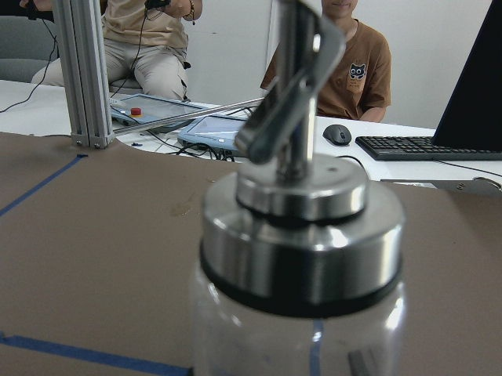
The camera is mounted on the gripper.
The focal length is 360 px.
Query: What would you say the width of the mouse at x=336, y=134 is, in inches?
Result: Approx. 3.1 inches.
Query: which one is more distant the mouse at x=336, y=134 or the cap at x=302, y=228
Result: The mouse.
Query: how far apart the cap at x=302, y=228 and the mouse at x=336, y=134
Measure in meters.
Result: Approx. 0.898 meters.
